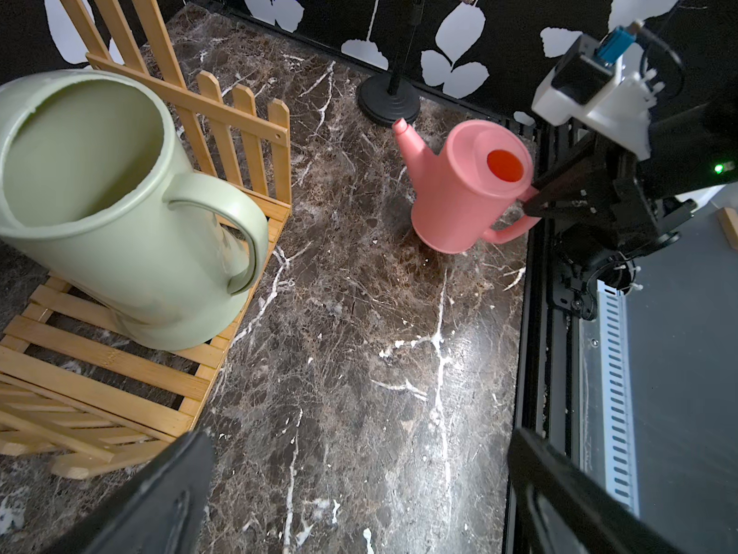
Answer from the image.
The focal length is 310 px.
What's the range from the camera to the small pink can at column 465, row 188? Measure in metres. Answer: 0.299 m
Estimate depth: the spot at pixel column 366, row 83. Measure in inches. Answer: 21.1 in
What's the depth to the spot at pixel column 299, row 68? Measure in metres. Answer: 0.544 m
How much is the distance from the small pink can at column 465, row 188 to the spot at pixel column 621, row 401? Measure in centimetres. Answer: 35.8 cm
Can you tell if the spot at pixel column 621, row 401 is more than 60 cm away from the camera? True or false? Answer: False
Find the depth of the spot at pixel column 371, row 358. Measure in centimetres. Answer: 38.3 cm
